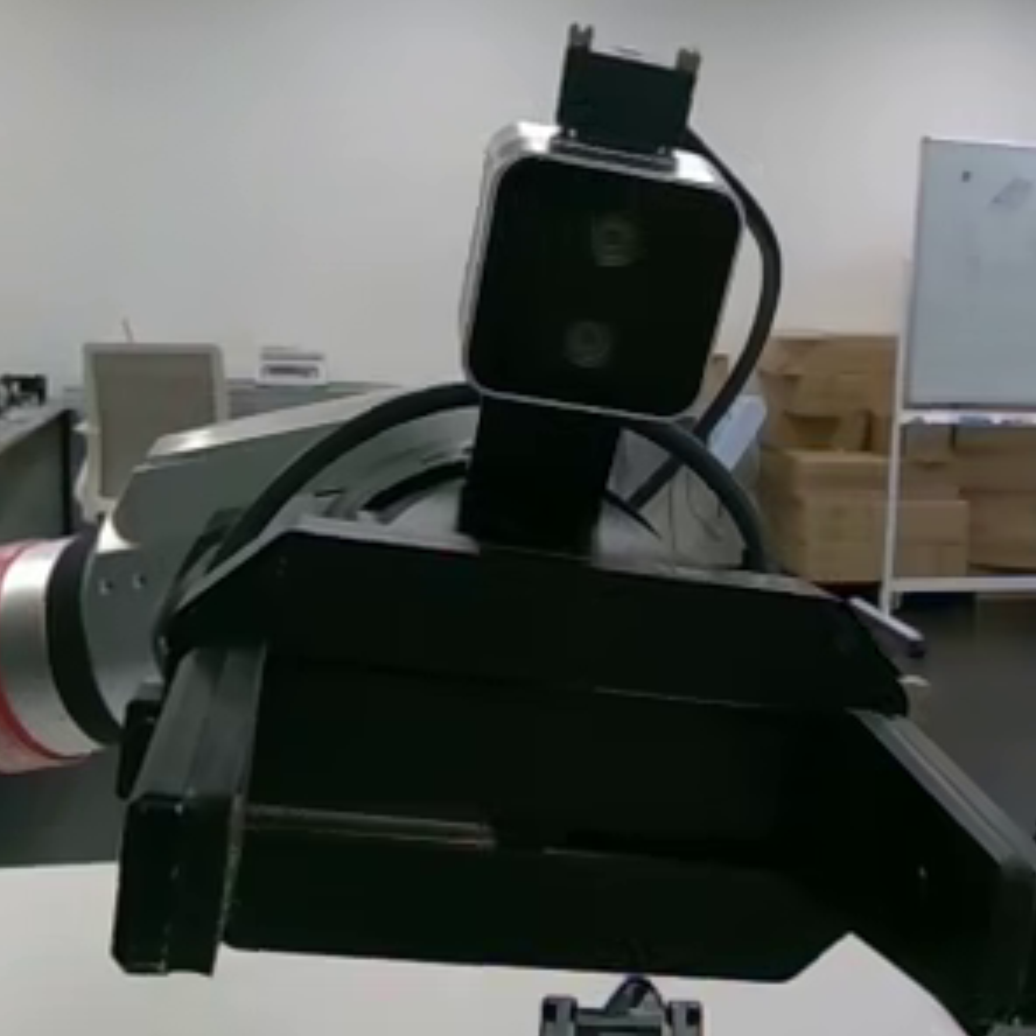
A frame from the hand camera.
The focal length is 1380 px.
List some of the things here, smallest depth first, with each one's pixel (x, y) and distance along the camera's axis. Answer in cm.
1. beige monitor: [134, 393]; 409.2 cm
2. cardboard box: [785, 474]; 527.5 cm
3. cardboard box: [803, 372]; 531.9 cm
4. cardboard box: [782, 432]; 539.9 cm

